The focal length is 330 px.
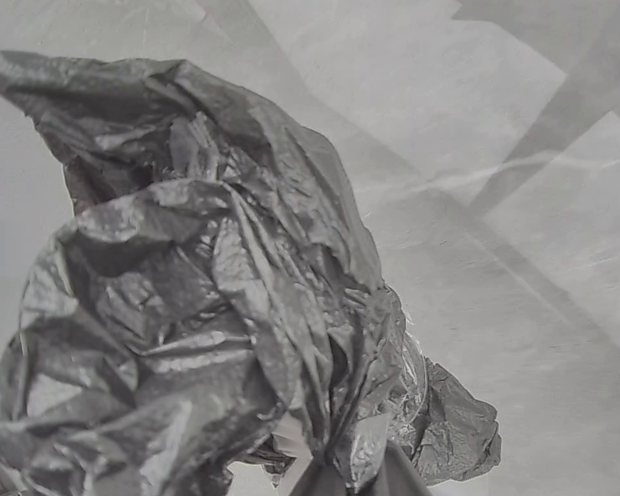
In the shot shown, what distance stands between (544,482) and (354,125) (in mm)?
266

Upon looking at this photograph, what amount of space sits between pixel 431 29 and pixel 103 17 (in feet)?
1.120

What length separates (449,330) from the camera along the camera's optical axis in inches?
7.11

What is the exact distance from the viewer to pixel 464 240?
0.591ft

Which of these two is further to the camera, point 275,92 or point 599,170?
point 275,92

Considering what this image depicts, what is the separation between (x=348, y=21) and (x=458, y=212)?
15.4 centimetres

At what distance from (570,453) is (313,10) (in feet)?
1.160

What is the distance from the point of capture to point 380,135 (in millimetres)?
198

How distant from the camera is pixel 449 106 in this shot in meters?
0.186

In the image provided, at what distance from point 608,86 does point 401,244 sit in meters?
0.176

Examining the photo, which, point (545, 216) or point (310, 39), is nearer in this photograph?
point (545, 216)

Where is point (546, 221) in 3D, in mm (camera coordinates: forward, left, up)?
(165, -136, 17)

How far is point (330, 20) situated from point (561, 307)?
0.243m

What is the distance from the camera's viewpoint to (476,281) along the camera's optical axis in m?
0.177

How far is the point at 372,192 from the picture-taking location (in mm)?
199

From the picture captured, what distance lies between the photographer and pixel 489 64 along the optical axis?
0.178 meters

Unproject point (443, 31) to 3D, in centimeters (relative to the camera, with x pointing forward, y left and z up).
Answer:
(18.8, -8.4, 14.5)

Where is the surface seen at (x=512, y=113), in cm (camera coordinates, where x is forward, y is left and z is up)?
(17.3, -12.1, 8.4)

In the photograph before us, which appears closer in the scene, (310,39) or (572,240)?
(572,240)

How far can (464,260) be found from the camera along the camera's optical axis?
17.9 centimetres

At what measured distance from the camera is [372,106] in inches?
7.91
